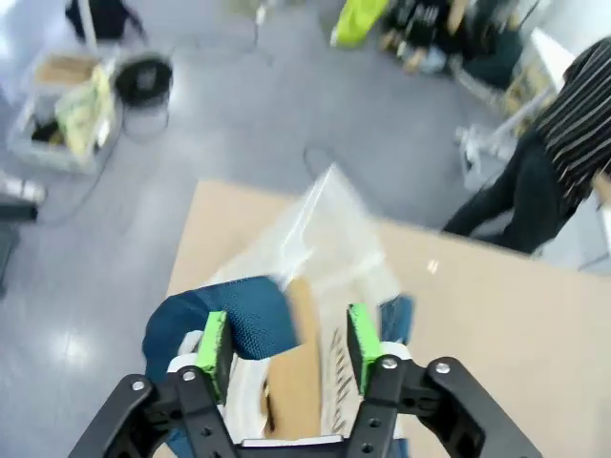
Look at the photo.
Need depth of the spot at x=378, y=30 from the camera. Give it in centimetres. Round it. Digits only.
243

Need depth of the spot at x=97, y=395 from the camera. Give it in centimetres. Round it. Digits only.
116

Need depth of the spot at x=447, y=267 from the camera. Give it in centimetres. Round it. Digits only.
61

